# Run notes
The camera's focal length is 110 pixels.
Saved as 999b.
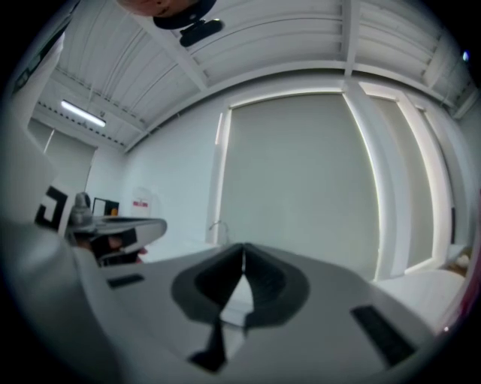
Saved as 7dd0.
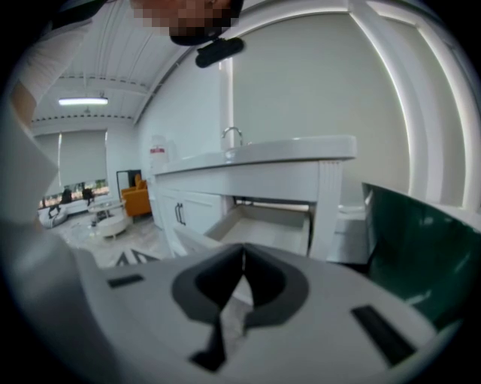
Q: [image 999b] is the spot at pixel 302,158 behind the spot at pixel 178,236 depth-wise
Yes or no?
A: No.
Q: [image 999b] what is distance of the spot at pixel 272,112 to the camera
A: 1.161 m.
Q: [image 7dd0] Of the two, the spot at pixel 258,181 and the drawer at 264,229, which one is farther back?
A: The drawer at 264,229.
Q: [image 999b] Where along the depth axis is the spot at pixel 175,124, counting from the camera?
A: 1.660 m.
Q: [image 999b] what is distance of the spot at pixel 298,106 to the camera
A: 1.052 m.
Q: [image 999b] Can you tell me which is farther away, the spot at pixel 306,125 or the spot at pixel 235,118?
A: The spot at pixel 235,118.
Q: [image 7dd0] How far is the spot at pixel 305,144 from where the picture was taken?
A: 0.223 m.
